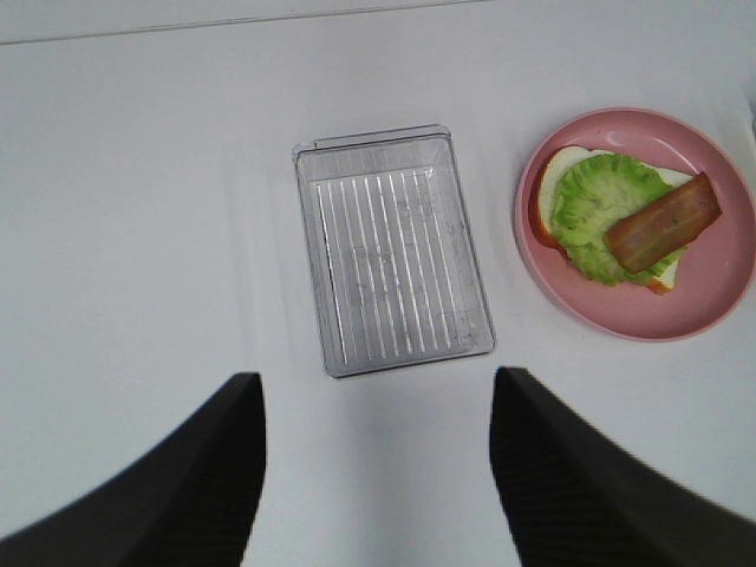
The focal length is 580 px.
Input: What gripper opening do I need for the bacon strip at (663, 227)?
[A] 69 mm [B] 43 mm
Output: B
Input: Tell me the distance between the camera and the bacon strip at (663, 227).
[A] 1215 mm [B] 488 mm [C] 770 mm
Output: B
